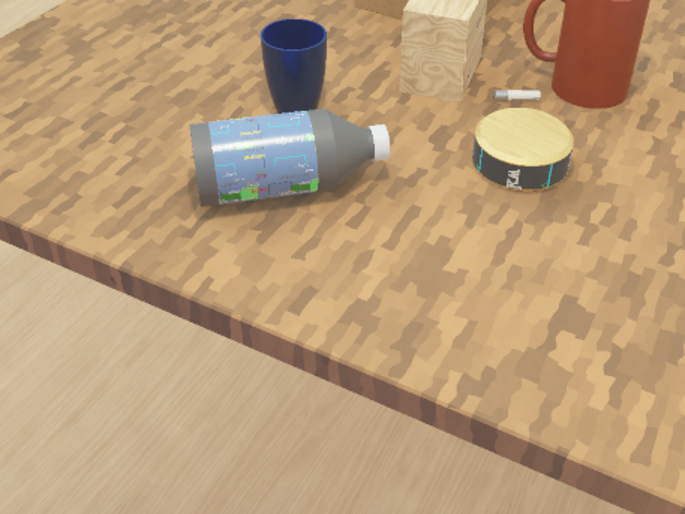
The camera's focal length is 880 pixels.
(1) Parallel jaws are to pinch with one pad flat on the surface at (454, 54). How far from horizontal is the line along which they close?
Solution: 0 deg
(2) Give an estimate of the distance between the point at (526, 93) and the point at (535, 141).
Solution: 12.0 cm
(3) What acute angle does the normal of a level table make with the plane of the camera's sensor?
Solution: 43 deg
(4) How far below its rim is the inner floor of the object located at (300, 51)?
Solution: 7.6 cm
